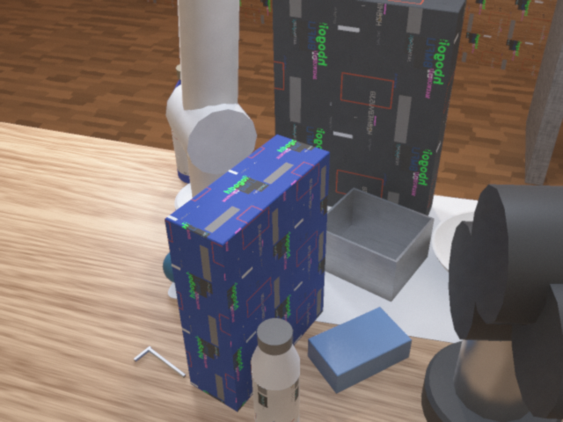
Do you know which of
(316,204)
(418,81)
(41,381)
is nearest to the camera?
(316,204)

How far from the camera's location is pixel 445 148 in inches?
97.32

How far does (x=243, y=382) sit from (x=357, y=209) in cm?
30.7

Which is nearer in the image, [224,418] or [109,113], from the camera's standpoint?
[224,418]

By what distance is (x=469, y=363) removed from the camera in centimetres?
54.4

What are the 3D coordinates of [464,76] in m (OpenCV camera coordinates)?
(0.882, -0.652, 2.998)

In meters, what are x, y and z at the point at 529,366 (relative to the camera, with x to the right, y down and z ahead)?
(0.166, 0.104, 0.416)

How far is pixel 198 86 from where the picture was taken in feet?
2.305

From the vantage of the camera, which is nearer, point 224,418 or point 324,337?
point 224,418

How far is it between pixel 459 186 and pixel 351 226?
153.5 cm

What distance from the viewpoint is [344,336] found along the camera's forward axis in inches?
25.32

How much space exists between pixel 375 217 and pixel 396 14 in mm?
254

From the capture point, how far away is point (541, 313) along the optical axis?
15.59 inches

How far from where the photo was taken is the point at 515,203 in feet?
1.302

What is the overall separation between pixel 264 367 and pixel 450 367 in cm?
19.6

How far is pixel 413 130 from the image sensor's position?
75.1cm

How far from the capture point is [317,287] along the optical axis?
0.670m
